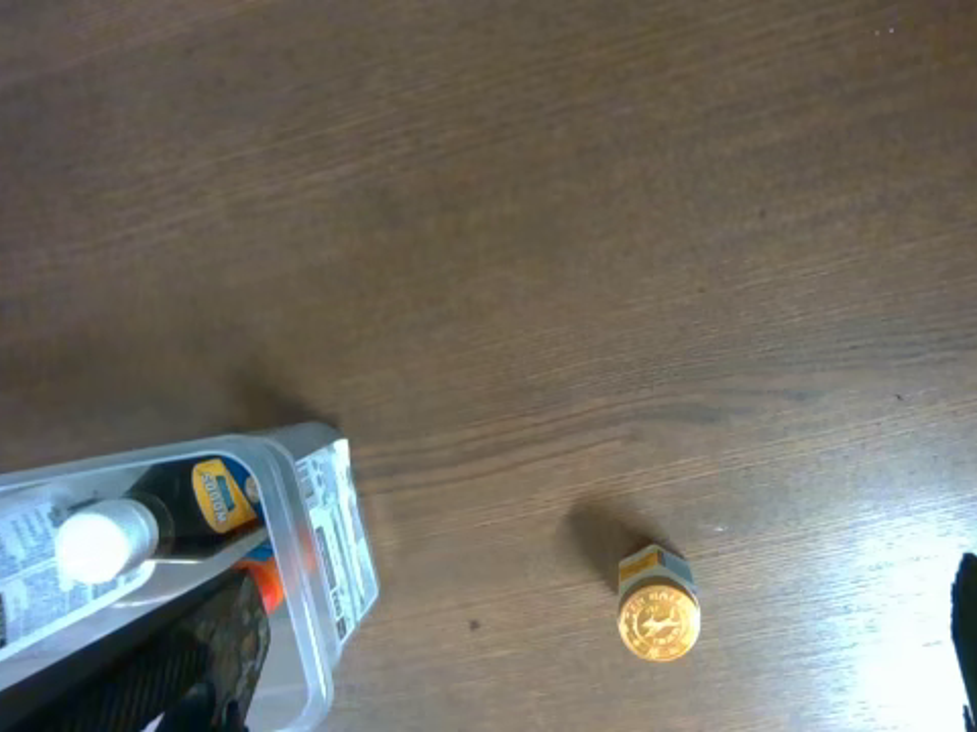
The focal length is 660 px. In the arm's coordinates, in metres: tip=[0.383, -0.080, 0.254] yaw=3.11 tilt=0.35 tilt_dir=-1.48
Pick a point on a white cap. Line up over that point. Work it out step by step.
White cap: pixel (106, 539)
Going straight down, the gripper lands at: (606, 392)
Offset right in the picture ≈ -0.194 m
Offset up in the picture ≈ -0.049 m
Picture right, in the arm's axes = (cos(yaw), sin(yaw)) = (cos(3.11), sin(3.11)) = (-1.000, 0.032)
Picture up, in the arm's axes = (-sin(yaw), cos(yaw)) = (-0.032, -1.000)
Move = offset right × picture right + offset up × picture up = -0.194 × (-1.000, 0.032) + (-0.049) × (-0.032, -1.000) = (0.196, 0.043) m
Goal = tip + move = (0.383, -0.080) + (0.196, 0.043) = (0.579, -0.037) m
Distance to move = √(0.196² + 0.043²) = 0.201 m
Lined up to begin with (within 0.02 m)? 0.201 ≥ 0.02, so no
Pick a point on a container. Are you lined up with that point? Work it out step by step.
Container: pixel (292, 456)
Going straight down, the gripper lands at: (606, 392)
Offset right in the picture ≈ -0.134 m
Offset up in the picture ≈ -0.021 m
Picture right, in the arm's axes = (cos(yaw), sin(yaw)) = (cos(3.11), sin(3.11)) = (-1.000, 0.032)
Picture up, in the arm's axes = (-sin(yaw), cos(yaw)) = (-0.032, -1.000)
Move = offset right × picture right + offset up × picture up = -0.134 × (-1.000, 0.032) + (-0.021) × (-0.032, -1.000) = (0.135, 0.017) m
Goal = tip + move = (0.383, -0.080) + (0.135, 0.017) = (0.518, -0.063) m
Distance to move = √(0.135² + 0.017²) = 0.136 m
Lined up (within 0.02 m)? 0.136 ≥ 0.02, so no
